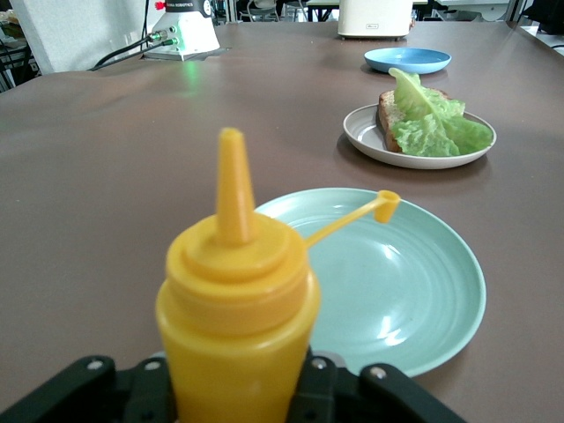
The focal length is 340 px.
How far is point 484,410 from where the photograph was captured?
0.20 metres

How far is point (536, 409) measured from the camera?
19.5 centimetres

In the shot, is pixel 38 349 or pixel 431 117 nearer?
pixel 38 349

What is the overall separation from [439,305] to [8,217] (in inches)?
17.06

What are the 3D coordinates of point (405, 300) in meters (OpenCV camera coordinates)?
(0.089, 0.065, 0.250)

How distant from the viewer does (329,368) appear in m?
0.12

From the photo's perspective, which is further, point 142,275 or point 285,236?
point 142,275

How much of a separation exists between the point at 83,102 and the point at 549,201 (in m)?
0.79

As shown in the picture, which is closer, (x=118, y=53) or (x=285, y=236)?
(x=285, y=236)

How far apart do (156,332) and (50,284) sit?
0.381 ft

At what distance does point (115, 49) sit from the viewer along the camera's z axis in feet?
3.55

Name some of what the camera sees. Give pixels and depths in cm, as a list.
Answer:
- mustard bottle (237, 317): 8.9 cm

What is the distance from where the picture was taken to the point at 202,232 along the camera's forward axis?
9.9 centimetres

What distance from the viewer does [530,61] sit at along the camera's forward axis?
32.69 inches

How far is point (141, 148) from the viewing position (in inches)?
19.63

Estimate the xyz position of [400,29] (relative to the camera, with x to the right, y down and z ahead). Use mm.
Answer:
(377, -595, 1096)

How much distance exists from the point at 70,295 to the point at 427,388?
0.898 feet

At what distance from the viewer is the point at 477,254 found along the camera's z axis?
11.75 inches
